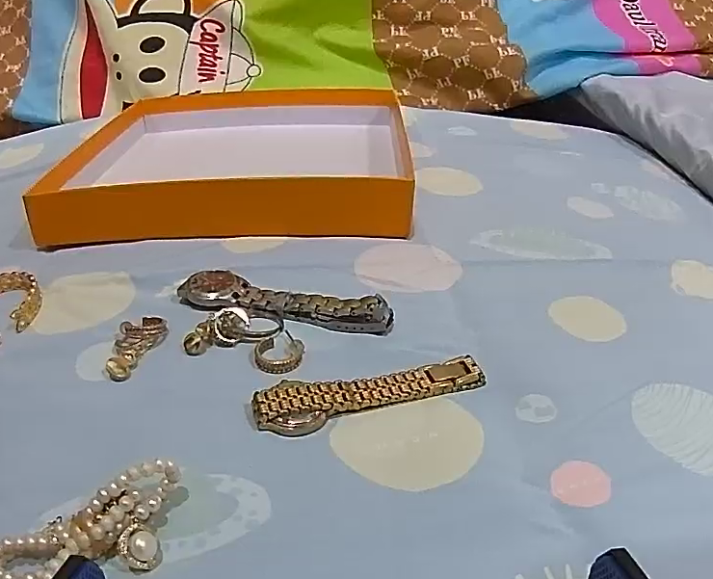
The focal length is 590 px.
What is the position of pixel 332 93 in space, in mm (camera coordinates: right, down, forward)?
(-18, -157, 459)

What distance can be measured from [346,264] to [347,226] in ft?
0.093

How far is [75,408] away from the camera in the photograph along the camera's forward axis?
0.640 feet

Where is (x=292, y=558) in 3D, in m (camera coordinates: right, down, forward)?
(-0.017, 0.071, 0.146)

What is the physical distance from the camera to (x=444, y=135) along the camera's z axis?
17.90 inches

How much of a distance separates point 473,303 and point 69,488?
0.173 meters

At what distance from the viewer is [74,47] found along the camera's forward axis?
56.7cm

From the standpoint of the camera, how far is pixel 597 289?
265 millimetres

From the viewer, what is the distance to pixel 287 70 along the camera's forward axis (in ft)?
1.991

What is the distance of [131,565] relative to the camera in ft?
0.459

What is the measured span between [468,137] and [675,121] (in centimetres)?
17.9

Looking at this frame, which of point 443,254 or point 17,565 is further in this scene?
point 443,254

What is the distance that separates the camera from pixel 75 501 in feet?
0.527

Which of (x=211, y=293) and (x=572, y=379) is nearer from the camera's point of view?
(x=572, y=379)

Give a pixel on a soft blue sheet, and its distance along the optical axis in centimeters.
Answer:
[683,520], 15.3 centimeters

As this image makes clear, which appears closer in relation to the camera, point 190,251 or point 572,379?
point 572,379

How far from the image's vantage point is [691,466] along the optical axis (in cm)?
17.1

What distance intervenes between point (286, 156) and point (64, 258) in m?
0.172
